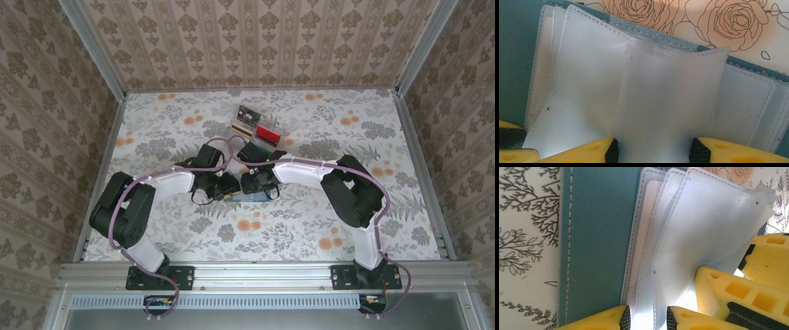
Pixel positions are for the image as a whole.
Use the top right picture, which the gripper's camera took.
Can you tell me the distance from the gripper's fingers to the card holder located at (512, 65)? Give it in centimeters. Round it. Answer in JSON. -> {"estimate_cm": 8}
